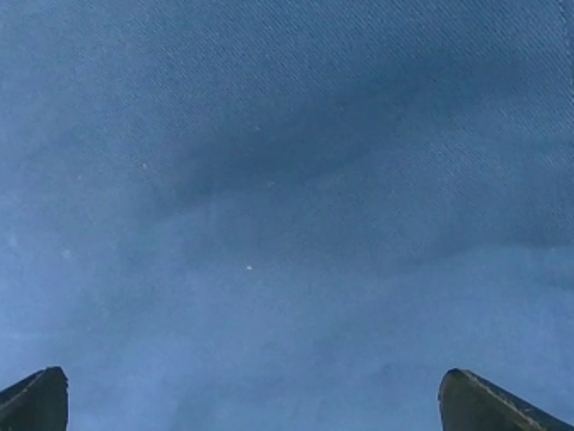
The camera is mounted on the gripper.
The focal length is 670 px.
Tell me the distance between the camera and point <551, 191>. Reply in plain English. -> The distance from the camera to point <551, 191> is 16.3 centimeters.
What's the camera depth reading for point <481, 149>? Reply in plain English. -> The distance between the camera and point <481, 149> comes out to 15.9 centimeters.
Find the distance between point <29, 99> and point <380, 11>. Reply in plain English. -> The segment joining point <29, 99> and point <380, 11> has a length of 8.4 centimeters.
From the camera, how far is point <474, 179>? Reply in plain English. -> The estimated depth of point <474, 179> from the camera is 16.3 centimeters.
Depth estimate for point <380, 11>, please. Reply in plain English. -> Point <380, 11> lies at roughly 14.5 centimeters from the camera.
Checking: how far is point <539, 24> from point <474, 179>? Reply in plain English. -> A string stretched from point <539, 24> to point <474, 179> would measure 3.7 centimeters.
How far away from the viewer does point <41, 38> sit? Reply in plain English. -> The camera sees point <41, 38> at a depth of 15.4 centimeters.
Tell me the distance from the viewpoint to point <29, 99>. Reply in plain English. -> In camera coordinates, point <29, 99> has a depth of 16.3 centimeters.
